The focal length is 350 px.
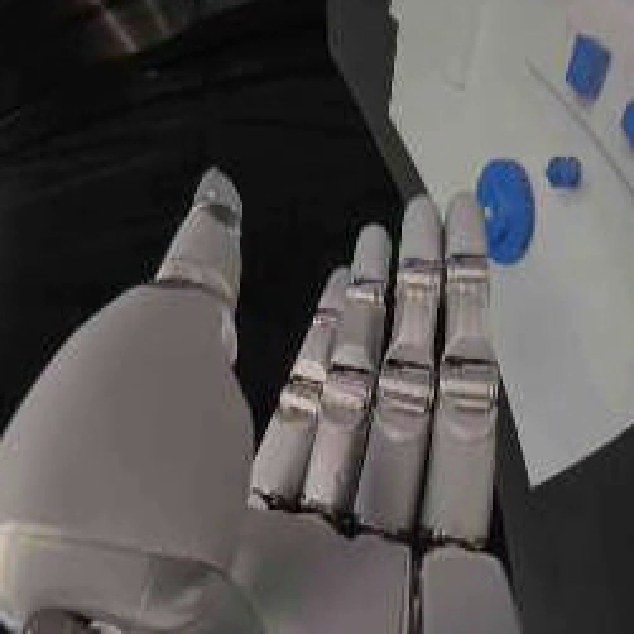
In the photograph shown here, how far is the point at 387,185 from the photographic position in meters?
0.90

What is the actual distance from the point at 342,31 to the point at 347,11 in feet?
0.15

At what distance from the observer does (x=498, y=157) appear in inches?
9.14

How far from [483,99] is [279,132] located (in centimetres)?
88.4

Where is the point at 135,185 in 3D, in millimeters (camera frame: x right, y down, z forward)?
(-552, -334, 920)

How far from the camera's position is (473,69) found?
0.768ft

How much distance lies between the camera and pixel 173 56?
1.04 meters

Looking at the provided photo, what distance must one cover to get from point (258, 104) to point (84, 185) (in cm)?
64.9

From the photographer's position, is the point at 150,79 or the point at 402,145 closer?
the point at 402,145

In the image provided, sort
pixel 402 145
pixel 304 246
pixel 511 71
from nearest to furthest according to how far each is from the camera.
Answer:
pixel 511 71 < pixel 402 145 < pixel 304 246

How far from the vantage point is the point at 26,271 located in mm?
772

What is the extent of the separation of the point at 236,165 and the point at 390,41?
682mm

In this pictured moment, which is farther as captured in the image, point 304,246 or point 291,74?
point 291,74

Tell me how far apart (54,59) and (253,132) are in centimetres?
87.3

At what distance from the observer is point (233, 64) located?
3.611 feet

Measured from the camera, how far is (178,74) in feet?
3.56

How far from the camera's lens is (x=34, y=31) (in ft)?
2.66

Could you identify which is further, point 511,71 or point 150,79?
point 150,79

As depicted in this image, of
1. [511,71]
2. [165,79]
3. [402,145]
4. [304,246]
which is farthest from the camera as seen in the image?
[165,79]

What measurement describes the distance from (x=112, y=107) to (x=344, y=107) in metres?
0.91

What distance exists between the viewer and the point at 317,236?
0.83 meters

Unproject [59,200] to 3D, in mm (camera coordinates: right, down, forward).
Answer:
(-858, -326, 903)

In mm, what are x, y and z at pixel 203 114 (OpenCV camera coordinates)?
(-378, -577, 1072)
